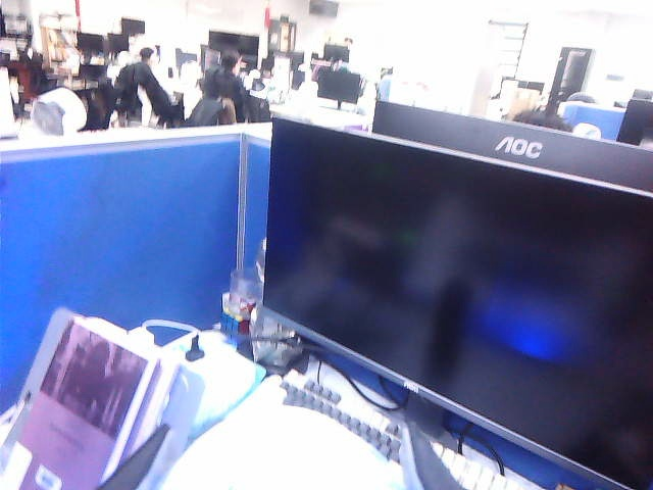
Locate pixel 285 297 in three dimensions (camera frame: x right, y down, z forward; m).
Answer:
(-0.083, 0.095, 0.813)

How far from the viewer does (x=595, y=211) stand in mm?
504

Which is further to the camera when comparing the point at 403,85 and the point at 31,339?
the point at 403,85

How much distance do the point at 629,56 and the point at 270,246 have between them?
4695 mm

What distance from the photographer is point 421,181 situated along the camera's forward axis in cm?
60.9

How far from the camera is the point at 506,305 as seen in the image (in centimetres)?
58.8

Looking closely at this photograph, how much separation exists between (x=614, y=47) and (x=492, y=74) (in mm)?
1080

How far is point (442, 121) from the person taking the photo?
2.913 ft

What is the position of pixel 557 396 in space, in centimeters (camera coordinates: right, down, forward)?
(28.2, 19.1, 58.3)

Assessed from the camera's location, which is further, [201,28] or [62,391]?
[201,28]

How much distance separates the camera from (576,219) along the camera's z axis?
51.6cm

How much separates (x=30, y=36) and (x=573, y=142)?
619.9 centimetres

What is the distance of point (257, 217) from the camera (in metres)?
1.04

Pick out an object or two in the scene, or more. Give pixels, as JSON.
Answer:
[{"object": "pale blurred mass", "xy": [274, 444]}]

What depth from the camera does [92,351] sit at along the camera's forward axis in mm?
574

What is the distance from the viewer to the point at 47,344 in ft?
1.99

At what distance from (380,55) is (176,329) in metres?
4.52

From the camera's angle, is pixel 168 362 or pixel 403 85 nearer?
pixel 168 362
